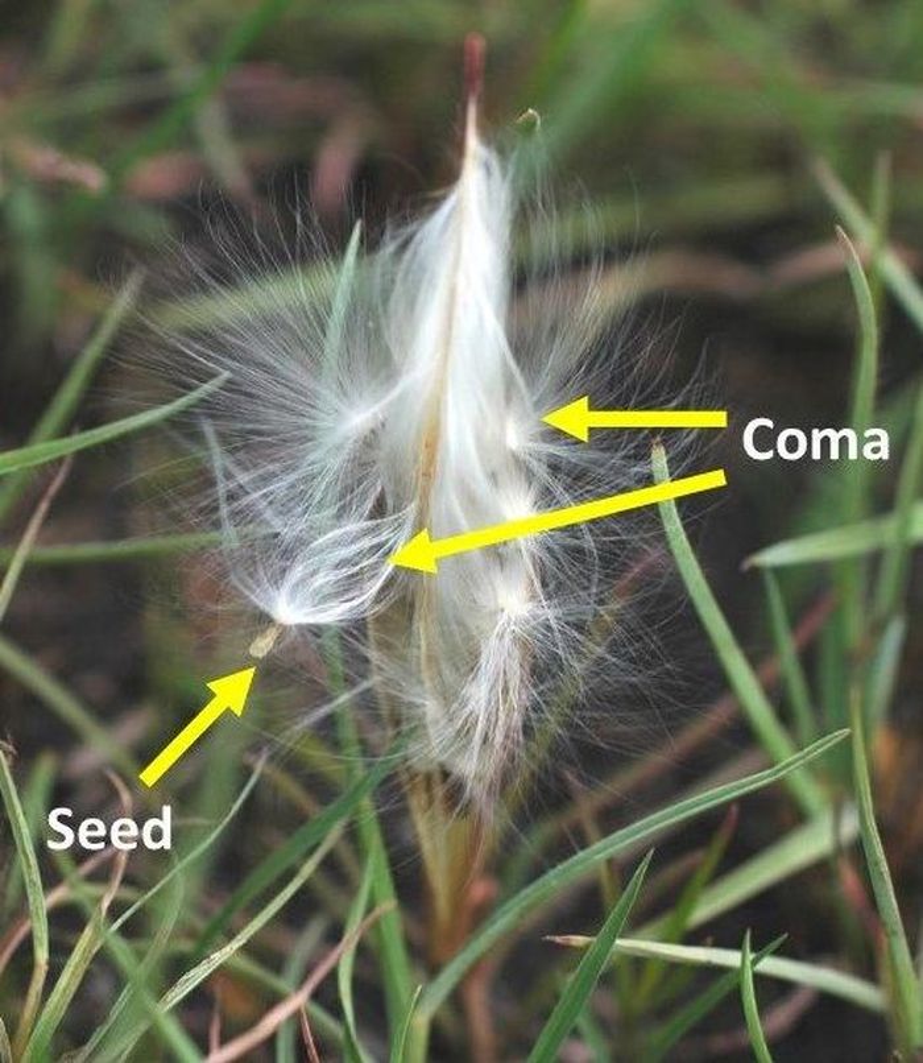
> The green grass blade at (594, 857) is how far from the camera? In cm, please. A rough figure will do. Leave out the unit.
33
